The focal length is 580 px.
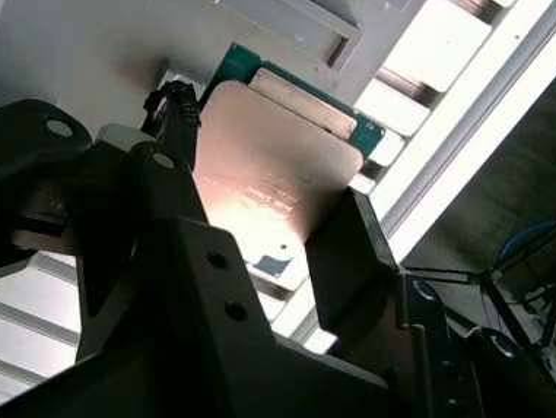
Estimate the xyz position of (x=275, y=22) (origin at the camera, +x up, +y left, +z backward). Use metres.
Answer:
(0.069, 0.001, -0.214)

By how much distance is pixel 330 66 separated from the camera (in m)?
0.223

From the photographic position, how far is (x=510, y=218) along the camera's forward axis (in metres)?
1.293

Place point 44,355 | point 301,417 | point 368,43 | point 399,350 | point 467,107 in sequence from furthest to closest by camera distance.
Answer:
point 44,355 > point 467,107 > point 368,43 > point 399,350 > point 301,417

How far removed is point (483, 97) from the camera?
25.3 centimetres

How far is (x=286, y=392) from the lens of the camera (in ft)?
0.239

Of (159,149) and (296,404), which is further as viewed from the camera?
(159,149)

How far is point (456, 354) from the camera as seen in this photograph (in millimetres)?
104

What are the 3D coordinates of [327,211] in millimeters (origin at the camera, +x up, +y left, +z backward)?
(-1, -13, -160)

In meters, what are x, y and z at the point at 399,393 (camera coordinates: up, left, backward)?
(-0.030, -0.019, -0.096)

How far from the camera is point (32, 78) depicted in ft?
0.740

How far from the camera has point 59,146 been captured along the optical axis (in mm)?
101

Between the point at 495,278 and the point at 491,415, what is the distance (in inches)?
45.05

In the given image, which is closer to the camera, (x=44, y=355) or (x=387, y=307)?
(x=387, y=307)

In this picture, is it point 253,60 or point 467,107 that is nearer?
point 253,60

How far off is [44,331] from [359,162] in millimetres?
221

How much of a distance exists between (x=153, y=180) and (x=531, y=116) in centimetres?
119.1

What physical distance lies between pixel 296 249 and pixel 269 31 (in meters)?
0.093

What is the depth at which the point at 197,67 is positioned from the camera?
0.748 ft

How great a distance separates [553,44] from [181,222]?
0.682ft

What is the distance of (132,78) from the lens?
0.229 m

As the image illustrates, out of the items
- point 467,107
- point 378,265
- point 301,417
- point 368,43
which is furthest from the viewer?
point 467,107

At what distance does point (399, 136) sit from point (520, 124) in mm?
1014
